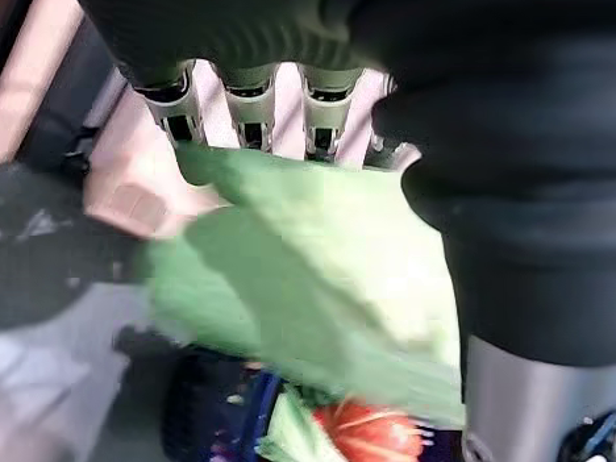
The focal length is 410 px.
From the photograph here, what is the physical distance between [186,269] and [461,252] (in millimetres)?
83

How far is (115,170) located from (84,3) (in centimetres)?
19.0

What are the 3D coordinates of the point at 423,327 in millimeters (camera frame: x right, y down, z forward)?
(29, 24, 103)

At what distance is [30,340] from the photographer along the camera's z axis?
58.9 centimetres

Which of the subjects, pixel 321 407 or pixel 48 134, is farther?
pixel 321 407

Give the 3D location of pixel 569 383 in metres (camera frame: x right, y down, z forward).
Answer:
(0.039, 0.023, 0.062)

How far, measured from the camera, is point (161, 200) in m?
0.28

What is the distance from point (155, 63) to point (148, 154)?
0.17 meters

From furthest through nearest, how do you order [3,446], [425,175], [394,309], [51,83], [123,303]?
[123,303]
[3,446]
[51,83]
[394,309]
[425,175]

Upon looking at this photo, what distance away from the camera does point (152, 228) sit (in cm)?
27.5

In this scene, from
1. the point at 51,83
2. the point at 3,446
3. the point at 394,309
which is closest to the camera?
the point at 394,309

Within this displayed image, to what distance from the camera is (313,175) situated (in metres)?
0.12

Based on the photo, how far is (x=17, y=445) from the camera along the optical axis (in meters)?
0.56

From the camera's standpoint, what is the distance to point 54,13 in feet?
0.72

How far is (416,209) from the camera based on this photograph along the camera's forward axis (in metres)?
0.07

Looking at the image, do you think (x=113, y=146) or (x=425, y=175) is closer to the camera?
(x=425, y=175)

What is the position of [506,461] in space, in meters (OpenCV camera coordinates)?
(0.036, 0.042, 0.073)

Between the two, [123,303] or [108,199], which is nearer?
[108,199]

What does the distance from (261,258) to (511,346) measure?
70 mm

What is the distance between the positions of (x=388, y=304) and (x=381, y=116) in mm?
53

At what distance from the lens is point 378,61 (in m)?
0.06

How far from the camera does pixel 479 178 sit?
0.05 metres

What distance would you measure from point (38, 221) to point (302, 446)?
511 mm
